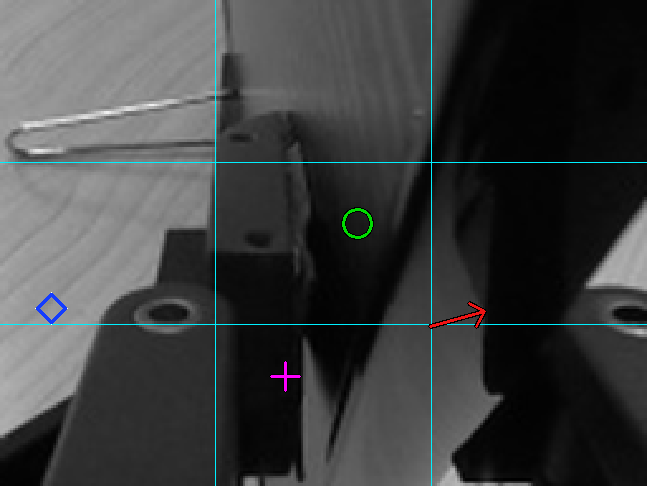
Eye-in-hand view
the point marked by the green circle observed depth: 0.075 m.
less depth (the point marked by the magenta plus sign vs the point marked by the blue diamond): The point marked by the magenta plus sign.
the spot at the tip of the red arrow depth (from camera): 0.064 m.
